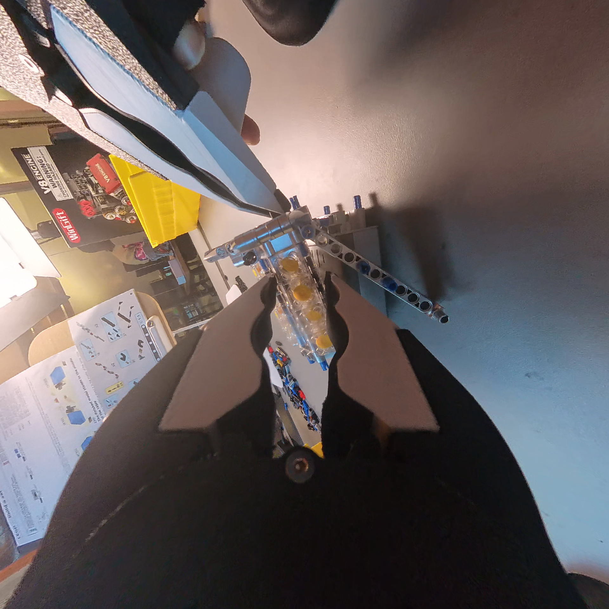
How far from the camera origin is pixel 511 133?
0.09 m

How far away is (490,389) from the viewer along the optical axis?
14.0 cm

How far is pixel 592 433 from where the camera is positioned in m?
0.11

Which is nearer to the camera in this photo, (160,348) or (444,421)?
(444,421)

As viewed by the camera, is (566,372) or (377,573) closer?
(377,573)

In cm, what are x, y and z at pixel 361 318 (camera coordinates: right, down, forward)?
(2.3, 0.6, 10.2)

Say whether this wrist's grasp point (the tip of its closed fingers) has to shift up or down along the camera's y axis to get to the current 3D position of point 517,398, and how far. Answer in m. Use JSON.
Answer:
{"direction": "down", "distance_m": 0.063}

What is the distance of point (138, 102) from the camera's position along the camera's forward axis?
100 mm

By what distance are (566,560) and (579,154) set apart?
20.8 cm

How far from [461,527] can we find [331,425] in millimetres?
166

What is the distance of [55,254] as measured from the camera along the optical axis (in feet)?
9.78

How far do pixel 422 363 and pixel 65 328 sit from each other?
59.0cm

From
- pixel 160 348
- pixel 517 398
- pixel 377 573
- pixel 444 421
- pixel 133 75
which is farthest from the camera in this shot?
pixel 160 348

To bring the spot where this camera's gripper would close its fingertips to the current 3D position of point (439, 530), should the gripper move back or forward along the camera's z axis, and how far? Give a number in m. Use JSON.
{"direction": "back", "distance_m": 0.109}

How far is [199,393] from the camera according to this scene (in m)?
0.07

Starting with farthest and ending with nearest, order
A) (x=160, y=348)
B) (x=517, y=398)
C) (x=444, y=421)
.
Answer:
1. (x=160, y=348)
2. (x=517, y=398)
3. (x=444, y=421)

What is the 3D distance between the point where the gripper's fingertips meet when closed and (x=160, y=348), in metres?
0.39

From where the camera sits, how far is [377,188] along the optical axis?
0.493 feet

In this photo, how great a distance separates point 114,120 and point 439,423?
0.17 meters

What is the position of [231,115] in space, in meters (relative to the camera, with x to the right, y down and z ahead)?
(-0.035, -0.090, 0.122)

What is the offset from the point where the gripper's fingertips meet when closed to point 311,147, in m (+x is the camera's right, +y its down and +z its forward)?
(0.005, -0.097, 0.030)

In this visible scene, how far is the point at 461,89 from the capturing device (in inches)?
3.96

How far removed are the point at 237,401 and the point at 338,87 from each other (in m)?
0.17

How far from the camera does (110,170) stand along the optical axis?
0.56 metres

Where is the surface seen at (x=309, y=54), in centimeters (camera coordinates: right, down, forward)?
(0.3, -14.9, 15.2)

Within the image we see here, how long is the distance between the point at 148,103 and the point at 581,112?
148 mm

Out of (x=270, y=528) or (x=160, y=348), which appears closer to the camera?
(x=270, y=528)
